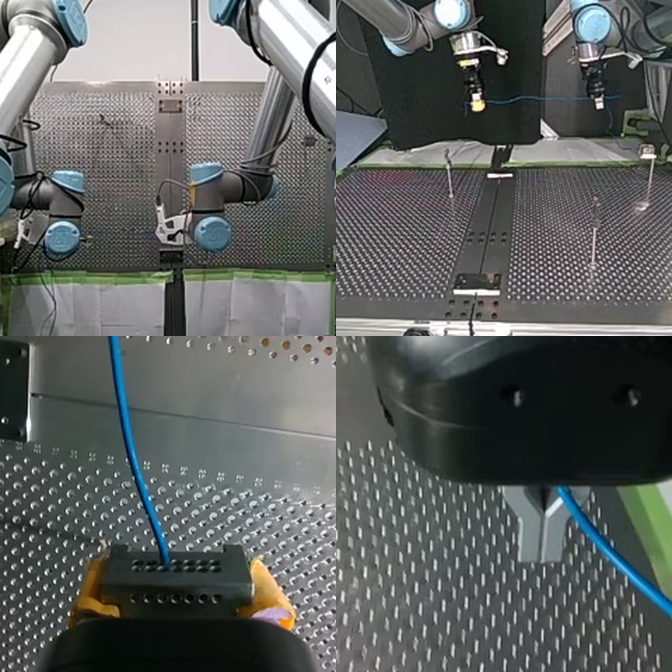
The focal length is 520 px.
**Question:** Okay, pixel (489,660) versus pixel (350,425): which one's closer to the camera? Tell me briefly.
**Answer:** Between pixel (489,660) and pixel (350,425), the lens is nearest to pixel (489,660).

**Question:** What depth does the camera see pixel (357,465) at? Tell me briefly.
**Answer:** In camera coordinates, pixel (357,465) has a depth of 49.8 centimetres.

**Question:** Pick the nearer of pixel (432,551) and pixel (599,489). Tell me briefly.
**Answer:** Looking at pixel (432,551) and pixel (599,489), what sits nearer the lens is pixel (432,551).

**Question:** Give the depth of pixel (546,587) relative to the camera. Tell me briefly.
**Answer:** Relative to the camera, pixel (546,587) sits at a depth of 47.3 centimetres.

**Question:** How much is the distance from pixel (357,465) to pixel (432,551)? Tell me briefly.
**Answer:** The straight-line distance between pixel (357,465) and pixel (432,551) is 11.4 centimetres.

